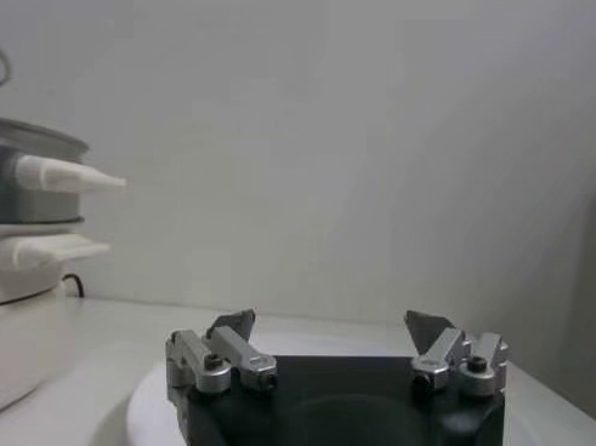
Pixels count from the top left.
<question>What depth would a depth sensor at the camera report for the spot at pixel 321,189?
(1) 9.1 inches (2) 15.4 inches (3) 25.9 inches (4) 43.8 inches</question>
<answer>3</answer>
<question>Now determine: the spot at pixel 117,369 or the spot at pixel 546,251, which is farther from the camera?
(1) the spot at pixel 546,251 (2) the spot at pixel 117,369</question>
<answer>1</answer>
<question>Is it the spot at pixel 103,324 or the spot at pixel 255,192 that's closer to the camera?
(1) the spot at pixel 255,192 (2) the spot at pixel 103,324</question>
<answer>2</answer>
